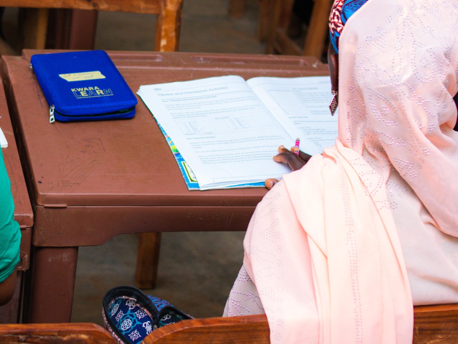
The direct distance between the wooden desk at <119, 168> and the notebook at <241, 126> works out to 0.33 meters.
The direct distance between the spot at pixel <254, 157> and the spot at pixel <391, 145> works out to 0.46 meters.
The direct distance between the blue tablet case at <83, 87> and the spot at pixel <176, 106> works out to 0.21 meters.
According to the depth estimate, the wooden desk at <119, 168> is 2.36 meters from the camera.
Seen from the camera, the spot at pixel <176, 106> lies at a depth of 2.62 meters.
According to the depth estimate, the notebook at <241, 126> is 2.55 meters from the camera.
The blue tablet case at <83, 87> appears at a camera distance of 2.59 meters.
